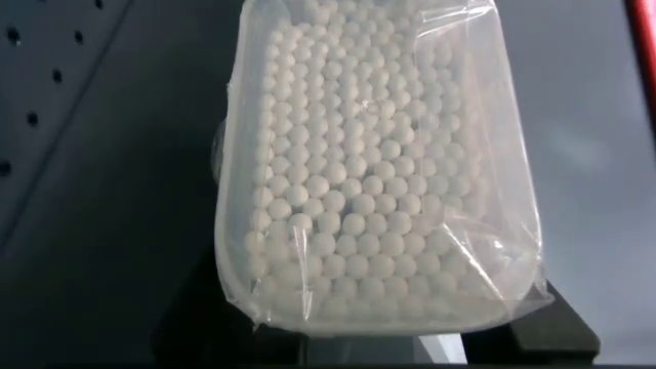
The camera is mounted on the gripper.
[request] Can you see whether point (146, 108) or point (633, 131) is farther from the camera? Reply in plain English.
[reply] Point (146, 108), by depth.
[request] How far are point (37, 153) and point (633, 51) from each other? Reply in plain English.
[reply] My estimate is 300mm.
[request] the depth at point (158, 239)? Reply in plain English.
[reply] That's 153mm.
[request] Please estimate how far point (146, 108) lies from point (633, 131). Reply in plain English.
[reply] I'd say 241mm.
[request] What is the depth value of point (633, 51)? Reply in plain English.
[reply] 170mm or so.
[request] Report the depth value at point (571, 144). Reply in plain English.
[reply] That's 155mm.
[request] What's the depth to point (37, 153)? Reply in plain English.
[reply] 162mm from the camera.
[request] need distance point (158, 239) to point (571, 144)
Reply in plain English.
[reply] They're about 195mm apart.
